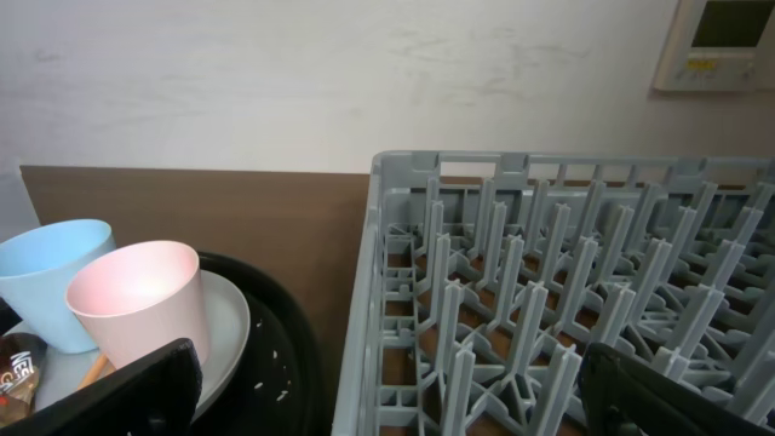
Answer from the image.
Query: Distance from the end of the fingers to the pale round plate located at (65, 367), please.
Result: Approximately 31 centimetres.
